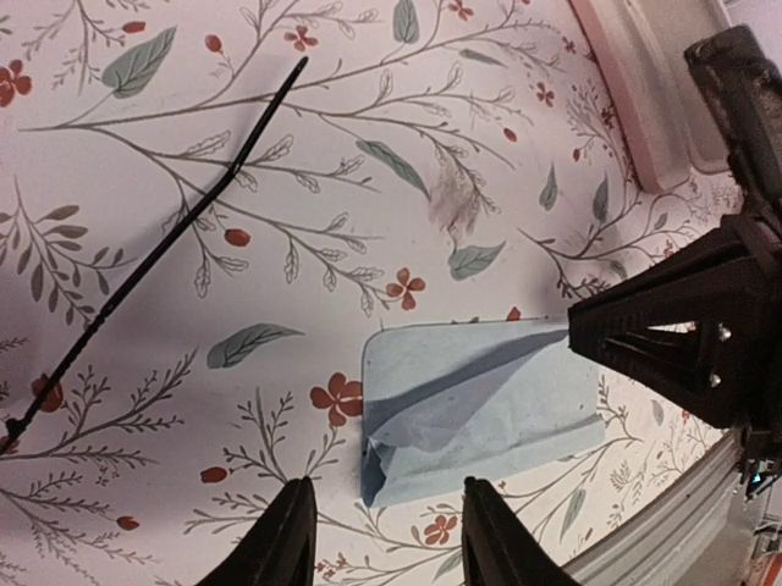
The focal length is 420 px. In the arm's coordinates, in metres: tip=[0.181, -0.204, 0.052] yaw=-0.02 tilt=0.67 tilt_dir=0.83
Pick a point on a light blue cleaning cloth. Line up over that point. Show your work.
Light blue cleaning cloth: at (493, 402)
Spot straight below the gripper: (325, 442)
Error right in the image ≈ 0.073 m
Error up in the image ≈ 0.006 m
Image right, in the arm's axes = (cos(yaw), sin(yaw)) = (cos(-0.02), sin(-0.02)) = (1.000, -0.020)
Image up, in the arm's axes = (-sin(yaw), cos(yaw)) = (0.020, 1.000)
Move = error right × image right + error up × image up = 0.073 × (1.000, -0.020) + 0.006 × (0.020, 1.000) = (0.073, 0.005) m
New position = tip + move = (0.181, -0.204) + (0.073, 0.005) = (0.254, -0.199) m
Length of the move = √(0.073² + 0.005²) = 0.073 m
Lined up before moving (within 0.02 m)? 0.073 ≥ 0.02, so no
